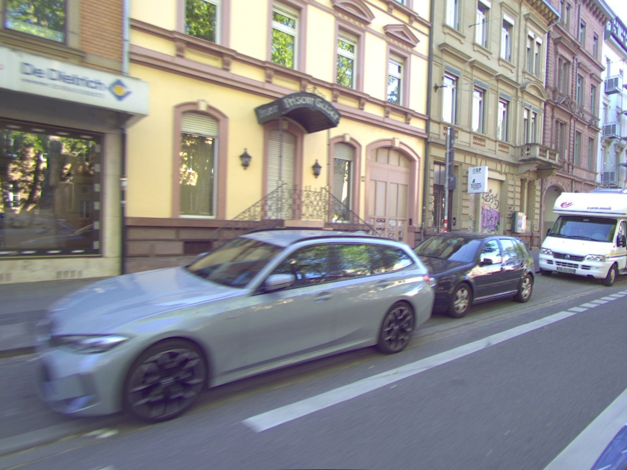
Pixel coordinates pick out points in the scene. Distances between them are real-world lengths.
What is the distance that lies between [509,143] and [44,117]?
19.0m

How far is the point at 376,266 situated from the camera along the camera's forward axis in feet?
15.9

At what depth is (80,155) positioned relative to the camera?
901 centimetres

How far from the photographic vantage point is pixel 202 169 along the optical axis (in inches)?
418

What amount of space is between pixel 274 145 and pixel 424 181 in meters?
6.88

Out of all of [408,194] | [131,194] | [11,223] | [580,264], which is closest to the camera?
[131,194]

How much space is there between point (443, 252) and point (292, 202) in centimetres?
562

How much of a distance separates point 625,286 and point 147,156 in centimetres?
1286

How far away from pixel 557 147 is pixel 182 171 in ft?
63.8

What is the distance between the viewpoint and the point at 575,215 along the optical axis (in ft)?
42.4

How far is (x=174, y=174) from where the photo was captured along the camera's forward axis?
9.53m

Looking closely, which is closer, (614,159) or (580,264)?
(580,264)

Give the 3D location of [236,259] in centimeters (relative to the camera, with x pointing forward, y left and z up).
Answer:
(517, 101, -32)

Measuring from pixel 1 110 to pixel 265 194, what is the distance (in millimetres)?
5912

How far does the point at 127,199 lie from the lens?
893 centimetres

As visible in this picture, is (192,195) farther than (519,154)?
No

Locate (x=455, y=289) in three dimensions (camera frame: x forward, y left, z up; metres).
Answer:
(6.49, -2.39, -0.89)

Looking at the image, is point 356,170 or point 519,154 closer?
point 356,170

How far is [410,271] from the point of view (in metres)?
5.11

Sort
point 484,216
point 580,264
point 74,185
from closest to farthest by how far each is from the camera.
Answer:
point 74,185 → point 580,264 → point 484,216

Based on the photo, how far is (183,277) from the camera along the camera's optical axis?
384cm

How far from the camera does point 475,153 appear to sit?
17.4 m

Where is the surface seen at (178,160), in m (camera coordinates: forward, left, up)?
(9.56, 3.30, 1.75)
